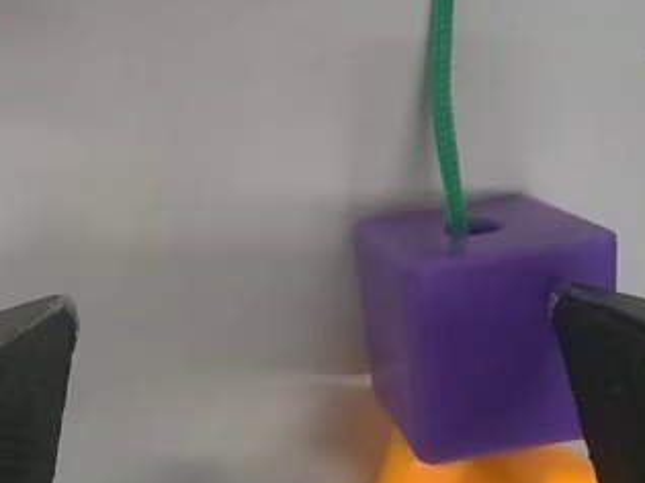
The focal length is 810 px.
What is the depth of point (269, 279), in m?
0.132
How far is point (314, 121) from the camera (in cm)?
12.4
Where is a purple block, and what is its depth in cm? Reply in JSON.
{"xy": [469, 375], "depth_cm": 10.5}
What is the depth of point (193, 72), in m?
0.120
